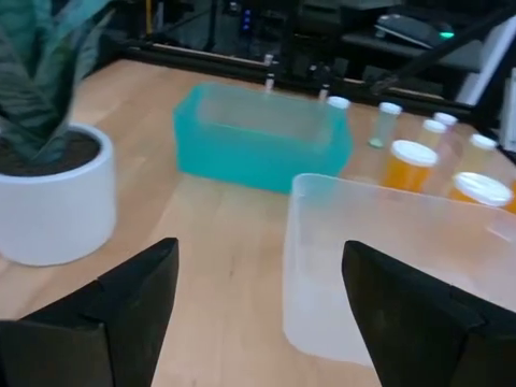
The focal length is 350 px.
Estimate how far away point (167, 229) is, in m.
0.318
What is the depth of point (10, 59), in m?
0.178
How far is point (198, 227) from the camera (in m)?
0.326
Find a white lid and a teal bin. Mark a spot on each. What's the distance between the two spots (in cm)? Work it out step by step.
White lid: at (417, 155), depth ≈ 36.0 cm
Teal bin: at (257, 138), depth ≈ 35.2 cm
Difference in the image plane ≈ 16.8 cm
Depth difference = 36.0 − 35.2 = 0.8 cm
Straight-line distance = √(difference in the image plane² + depth difference²) = √(16.8² + 0.8²) = 16.8 cm
